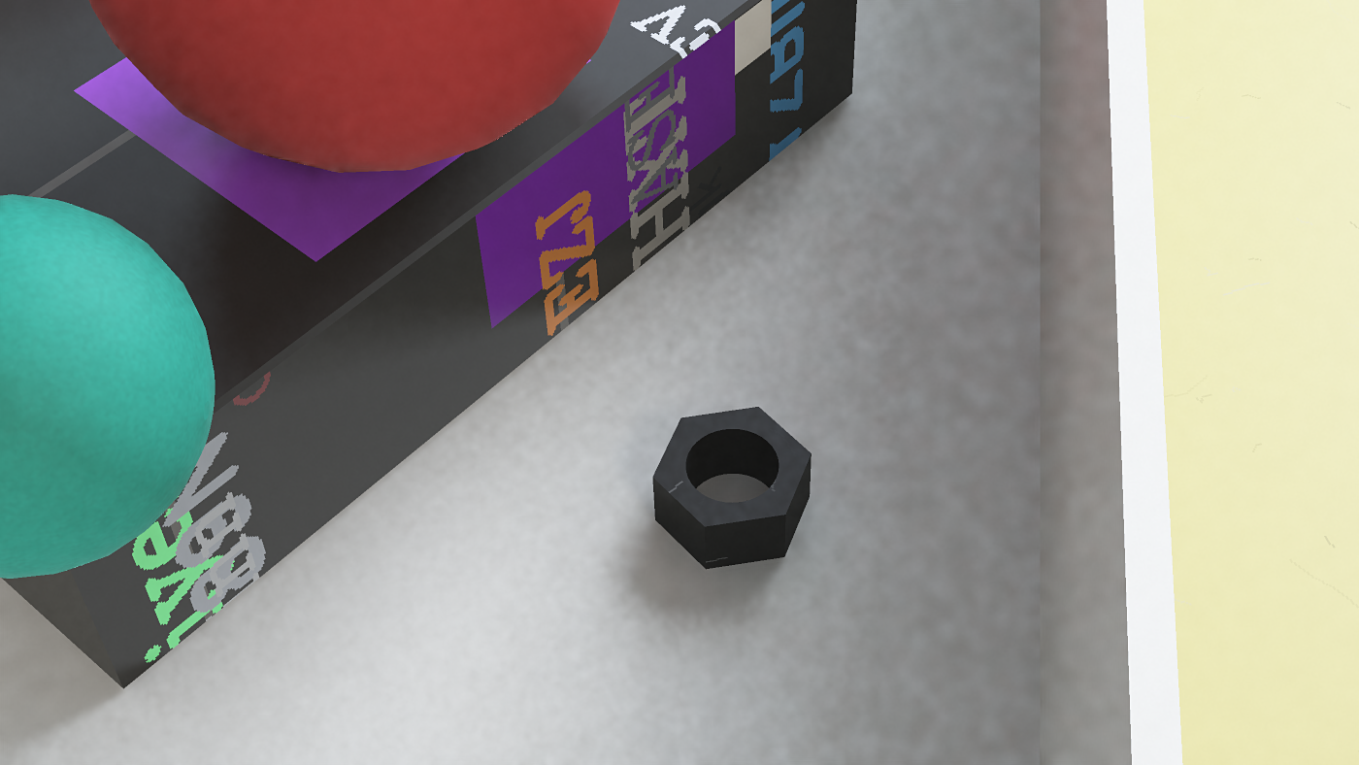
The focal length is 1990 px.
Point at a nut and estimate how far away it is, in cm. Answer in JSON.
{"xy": [732, 452], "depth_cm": 28.3}
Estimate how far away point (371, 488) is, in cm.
28.6
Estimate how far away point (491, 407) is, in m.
0.295
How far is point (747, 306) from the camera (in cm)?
30.7
